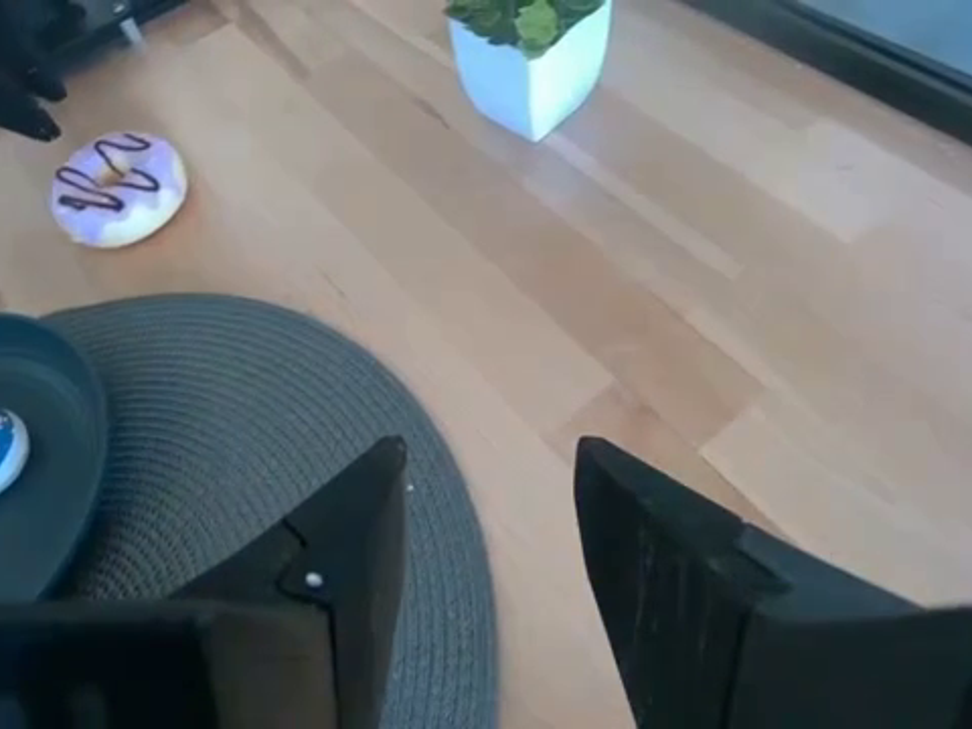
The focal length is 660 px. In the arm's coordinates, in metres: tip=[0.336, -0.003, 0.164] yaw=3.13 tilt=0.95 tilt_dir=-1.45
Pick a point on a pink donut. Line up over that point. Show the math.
Pink donut: pixel (120, 185)
Spot straight below the gripper: (549, 658)
Offset right in the image ≈ -0.233 m
Offset up in the image ≈ 0.262 m
Image right, in the arm's axes = (cos(yaw), sin(yaw)) = (cos(3.13), sin(3.13)) = (-1.000, 0.012)
Image up, in the arm's axes = (-sin(yaw), cos(yaw)) = (-0.012, -1.000)
Move = offset right × image right + offset up × image up = -0.233 × (-1.000, 0.012) + 0.262 × (-0.012, -1.000) = (0.230, -0.265) m
New position = tip + move = (0.336, -0.003) + (0.230, -0.265) = (0.566, -0.268) m
Distance to move = √(0.230² + (-0.265)²) = 0.351 m
Lined up before moving (within 0.02 m)? 0.351 ≥ 0.02, so no
